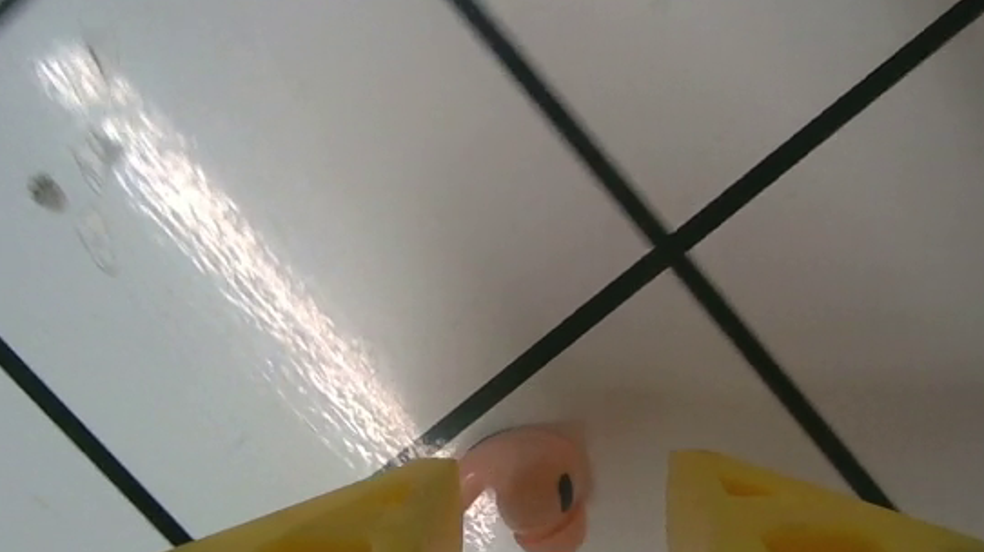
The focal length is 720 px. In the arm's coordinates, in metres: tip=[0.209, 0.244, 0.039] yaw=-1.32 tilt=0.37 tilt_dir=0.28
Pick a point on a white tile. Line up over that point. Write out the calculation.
White tile: pixel (338, 224)
Where the gripper would land: (562, 412)
Offset right in the picture ≈ -0.037 m
Offset up in the picture ≈ 0.033 m
Picture right, in the arm's axes = (cos(yaw), sin(yaw)) = (cos(-1.32), sin(-1.32)) = (0.248, -0.969)
Picture up, in the arm's axes = (-sin(yaw), cos(yaw)) = (0.969, 0.248)
Move = offset right * picture right + offset up * picture up = -0.037 * (0.248, -0.969) + 0.033 * (0.969, 0.248) = (0.023, 0.044) m
Target = tip + move = (0.209, 0.244) + (0.023, 0.044) = (0.232, 0.288) m
Distance to move = sqrt(0.023^2 + 0.044^2) = 0.050 m
Lined up to begin with (within 0.02 m)? 0.050 >= 0.02, so no
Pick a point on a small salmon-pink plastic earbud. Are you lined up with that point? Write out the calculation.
Small salmon-pink plastic earbud: pixel (536, 469)
Where the gripper would land: (562, 412)
Offset right in the picture ≈ -0.004 m
Offset up in the picture ≈ -0.009 m
Picture right, in the arm's axes = (cos(yaw), sin(yaw)) = (cos(-1.32), sin(-1.32)) = (0.248, -0.969)
Picture up, in the arm's axes = (-sin(yaw), cos(yaw)) = (0.969, 0.248)
Move = offset right * picture right + offset up * picture up = -0.004 * (0.248, -0.969) + (-0.009) * (0.969, 0.248) = (-0.010, 0.002) m
Target = tip + move = (0.209, 0.244) + (-0.010, 0.002) = (0.199, 0.246) m
Distance to move = sqrt((-0.010)^2 + 0.002^2) = 0.010 m
Lined up (within 0.02 m)? 0.010 < 0.02, so yes
